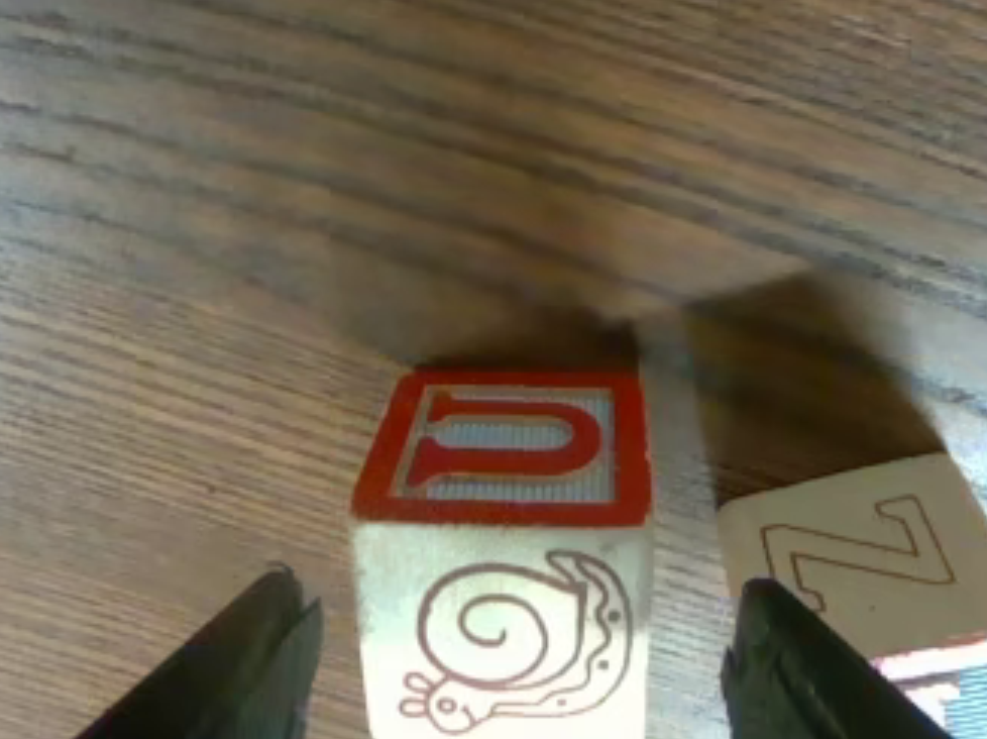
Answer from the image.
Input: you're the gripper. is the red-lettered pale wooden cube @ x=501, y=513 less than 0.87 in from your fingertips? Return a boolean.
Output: true
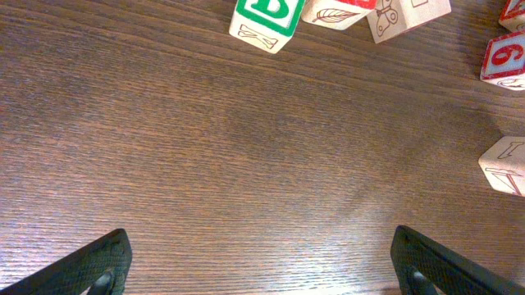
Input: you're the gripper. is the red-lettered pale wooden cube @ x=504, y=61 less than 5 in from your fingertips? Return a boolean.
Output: false
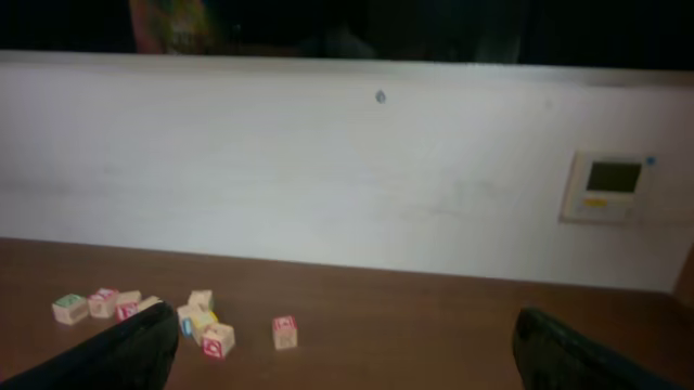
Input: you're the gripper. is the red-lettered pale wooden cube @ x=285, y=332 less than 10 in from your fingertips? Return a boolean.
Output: false
